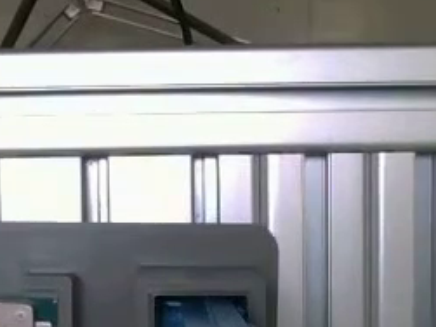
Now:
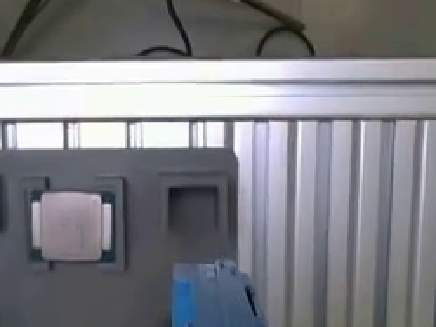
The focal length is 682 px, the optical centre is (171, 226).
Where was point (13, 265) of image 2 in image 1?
out of view
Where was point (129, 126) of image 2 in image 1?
[87, 181]
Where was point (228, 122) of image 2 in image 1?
[259, 175]
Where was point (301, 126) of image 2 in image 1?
[386, 181]
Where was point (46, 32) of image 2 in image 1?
hidden
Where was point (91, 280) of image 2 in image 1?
out of view
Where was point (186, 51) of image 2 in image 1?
hidden
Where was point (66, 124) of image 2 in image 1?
out of view
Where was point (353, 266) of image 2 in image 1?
out of view
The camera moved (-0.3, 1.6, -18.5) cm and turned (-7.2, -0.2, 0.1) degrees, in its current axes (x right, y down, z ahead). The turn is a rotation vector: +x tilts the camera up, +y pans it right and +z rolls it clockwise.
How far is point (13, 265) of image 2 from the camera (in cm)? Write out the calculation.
Same point in image 1: out of view, so can't triangulate
Estimated depth ≈ 43.0 cm
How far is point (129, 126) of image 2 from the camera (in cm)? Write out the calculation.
Same point in image 1: (87, 181)
Lens distortion: small
Without the rotation = (87, 181) rotated by (7.2, 0.2, -0.1) degrees = (88, 94)
Shift in x = 88 − 129 = -41 px
Pixels from centre = 88 − 171 = -83 px
Depth = (focal length × move right − pixels from centre × move ahead) ÷ shift = (682 × (-0.3) − (-83) × (-18.5)) ÷ (-41) = (-204.6 − 1535.5) ÷ (-41) = -1740.1 ÷ (-41) = 42.4 cm
